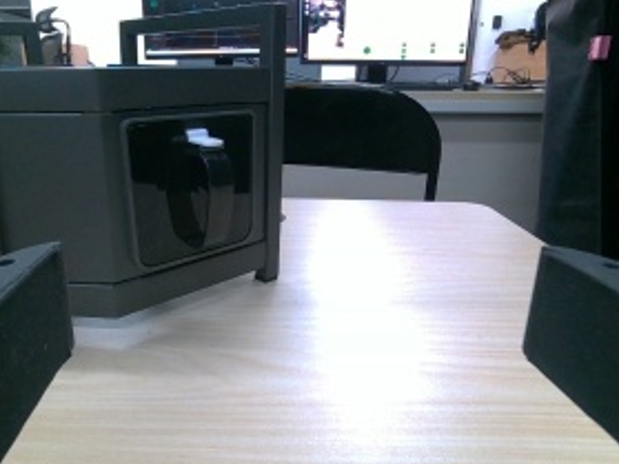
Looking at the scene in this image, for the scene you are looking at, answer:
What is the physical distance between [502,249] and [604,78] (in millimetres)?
1173

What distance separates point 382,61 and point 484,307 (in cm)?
174.9

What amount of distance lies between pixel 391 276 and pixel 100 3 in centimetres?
303.9

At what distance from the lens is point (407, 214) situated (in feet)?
1.389

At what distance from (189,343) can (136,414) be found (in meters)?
0.047

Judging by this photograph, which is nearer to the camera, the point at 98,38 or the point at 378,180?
the point at 378,180

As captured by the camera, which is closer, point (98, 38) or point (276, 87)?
point (276, 87)

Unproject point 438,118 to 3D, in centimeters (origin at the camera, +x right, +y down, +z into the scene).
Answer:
(41.4, -37.0, 163.6)

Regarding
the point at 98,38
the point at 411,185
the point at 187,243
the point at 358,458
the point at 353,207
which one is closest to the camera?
the point at 358,458

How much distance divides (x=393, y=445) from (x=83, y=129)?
0.146 metres

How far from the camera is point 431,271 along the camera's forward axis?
0.294m

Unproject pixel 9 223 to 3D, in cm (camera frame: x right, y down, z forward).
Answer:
(-11.7, -0.3, 17.6)

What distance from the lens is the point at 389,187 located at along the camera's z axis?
0.978 m

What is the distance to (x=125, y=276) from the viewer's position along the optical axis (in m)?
0.182

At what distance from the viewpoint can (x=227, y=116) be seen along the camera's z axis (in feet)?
0.662

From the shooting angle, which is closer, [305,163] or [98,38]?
[305,163]

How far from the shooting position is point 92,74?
0.512 feet

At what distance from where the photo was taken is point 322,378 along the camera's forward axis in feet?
0.592

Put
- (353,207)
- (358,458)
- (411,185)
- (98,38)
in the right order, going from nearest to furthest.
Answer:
(358,458), (353,207), (411,185), (98,38)

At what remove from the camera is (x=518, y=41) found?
196.6 centimetres

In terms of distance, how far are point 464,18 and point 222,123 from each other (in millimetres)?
1851

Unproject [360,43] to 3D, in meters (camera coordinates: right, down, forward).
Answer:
(0.186, -0.706, 1.837)

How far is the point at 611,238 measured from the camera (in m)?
1.347
